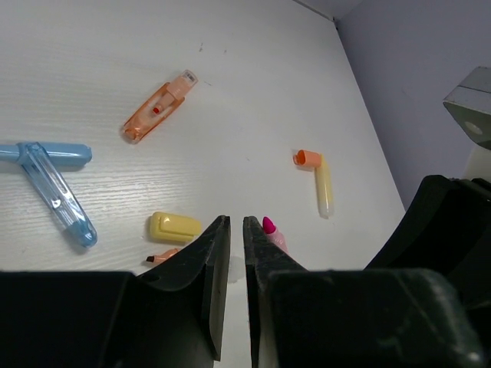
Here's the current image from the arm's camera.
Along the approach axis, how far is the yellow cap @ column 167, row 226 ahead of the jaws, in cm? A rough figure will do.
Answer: approximately 6 centimetres
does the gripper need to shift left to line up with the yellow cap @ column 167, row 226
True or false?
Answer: true
